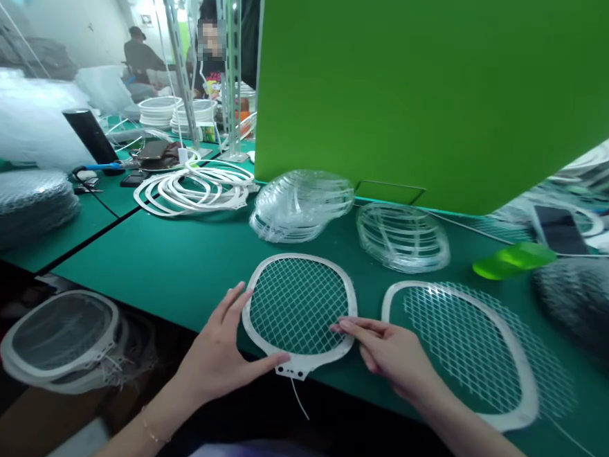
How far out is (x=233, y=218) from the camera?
18.99 inches

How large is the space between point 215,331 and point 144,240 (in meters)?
0.296

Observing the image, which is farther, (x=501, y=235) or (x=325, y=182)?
(x=501, y=235)

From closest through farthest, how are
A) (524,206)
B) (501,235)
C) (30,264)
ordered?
(30,264) → (501,235) → (524,206)

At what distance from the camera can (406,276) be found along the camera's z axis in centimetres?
47.1

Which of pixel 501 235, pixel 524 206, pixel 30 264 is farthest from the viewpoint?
pixel 524 206

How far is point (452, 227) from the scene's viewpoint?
24.82 inches

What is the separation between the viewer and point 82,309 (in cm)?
36.0

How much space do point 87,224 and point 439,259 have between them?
76.4 centimetres

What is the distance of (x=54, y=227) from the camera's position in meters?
0.343

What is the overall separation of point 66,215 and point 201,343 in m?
0.480

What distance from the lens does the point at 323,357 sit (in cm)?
31.4

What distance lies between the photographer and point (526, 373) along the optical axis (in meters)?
0.380

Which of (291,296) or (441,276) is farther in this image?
(441,276)

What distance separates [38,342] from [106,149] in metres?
0.608

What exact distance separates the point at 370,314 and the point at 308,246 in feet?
0.607

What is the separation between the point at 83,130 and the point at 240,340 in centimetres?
71.9

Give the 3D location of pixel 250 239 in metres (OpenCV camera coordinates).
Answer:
(-0.119, 0.033, 0.456)

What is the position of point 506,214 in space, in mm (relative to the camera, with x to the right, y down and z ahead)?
(487, -47, 700)

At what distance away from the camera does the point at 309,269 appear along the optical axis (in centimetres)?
41.5

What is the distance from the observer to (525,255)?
470 millimetres

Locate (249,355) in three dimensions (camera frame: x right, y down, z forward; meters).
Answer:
(-0.077, 0.231, 0.290)

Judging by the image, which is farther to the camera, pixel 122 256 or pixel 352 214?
pixel 352 214
